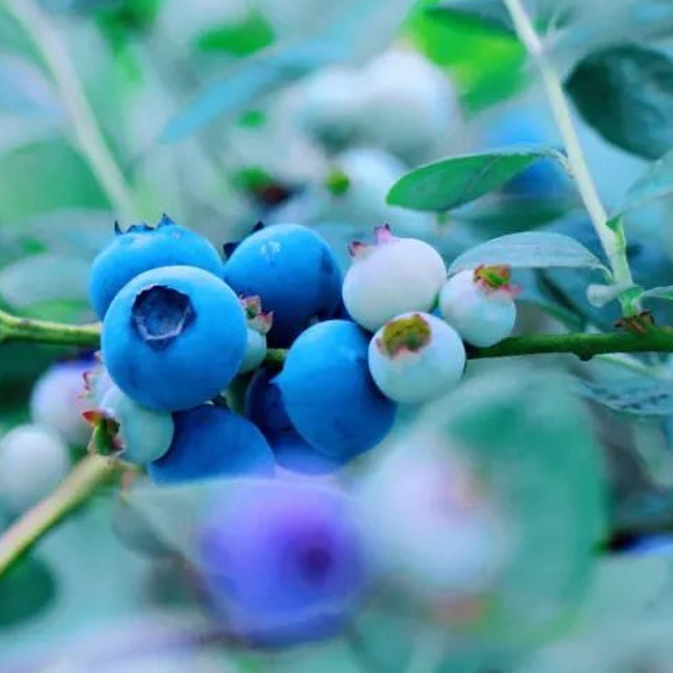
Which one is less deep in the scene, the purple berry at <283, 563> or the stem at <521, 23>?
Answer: The purple berry.
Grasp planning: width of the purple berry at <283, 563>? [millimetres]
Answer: 13 millimetres.
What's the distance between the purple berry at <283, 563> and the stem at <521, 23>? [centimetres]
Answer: 7.2 centimetres.
